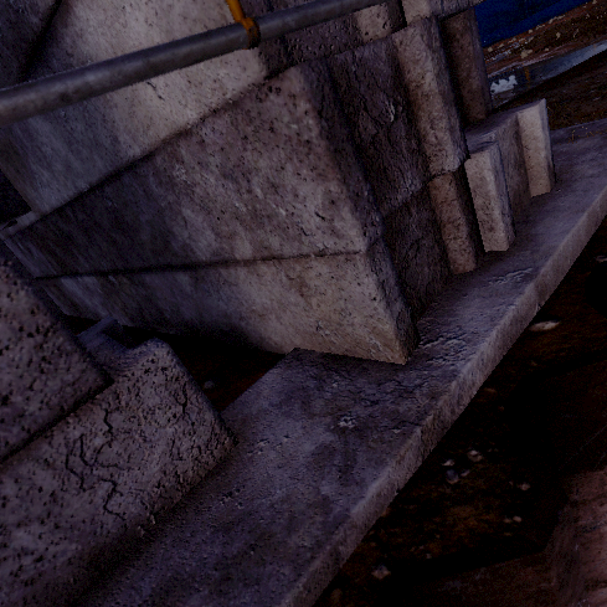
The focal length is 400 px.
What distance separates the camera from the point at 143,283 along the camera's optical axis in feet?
6.43

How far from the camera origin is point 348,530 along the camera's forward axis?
717mm

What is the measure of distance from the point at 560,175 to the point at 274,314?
137 centimetres

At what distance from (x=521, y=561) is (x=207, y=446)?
71cm

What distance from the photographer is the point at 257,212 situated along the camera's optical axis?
105cm

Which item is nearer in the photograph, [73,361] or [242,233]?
[73,361]

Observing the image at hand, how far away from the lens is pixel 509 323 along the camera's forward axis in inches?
40.2

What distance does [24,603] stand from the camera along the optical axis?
80 cm

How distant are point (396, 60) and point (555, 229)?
0.76m

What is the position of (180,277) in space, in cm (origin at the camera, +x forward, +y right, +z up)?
(163, -48, 10)

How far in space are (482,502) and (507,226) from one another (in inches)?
36.6

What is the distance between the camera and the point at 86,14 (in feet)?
3.42

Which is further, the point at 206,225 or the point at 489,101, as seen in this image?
the point at 489,101

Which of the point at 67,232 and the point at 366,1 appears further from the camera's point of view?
the point at 67,232

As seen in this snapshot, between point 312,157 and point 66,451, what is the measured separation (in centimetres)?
77

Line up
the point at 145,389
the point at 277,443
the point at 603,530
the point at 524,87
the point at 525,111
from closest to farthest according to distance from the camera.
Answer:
the point at 145,389
the point at 277,443
the point at 603,530
the point at 525,111
the point at 524,87

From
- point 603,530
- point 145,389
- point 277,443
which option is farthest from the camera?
point 603,530

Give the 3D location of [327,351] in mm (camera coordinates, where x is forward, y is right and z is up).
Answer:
(1241, 78, -154)

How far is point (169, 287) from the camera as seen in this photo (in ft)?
5.82

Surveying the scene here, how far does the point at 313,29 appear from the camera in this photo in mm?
956

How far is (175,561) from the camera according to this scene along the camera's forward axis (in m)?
0.81

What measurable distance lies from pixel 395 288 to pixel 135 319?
1.88 meters

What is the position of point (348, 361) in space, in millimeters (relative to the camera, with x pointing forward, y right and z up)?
(1150, 134, -173)
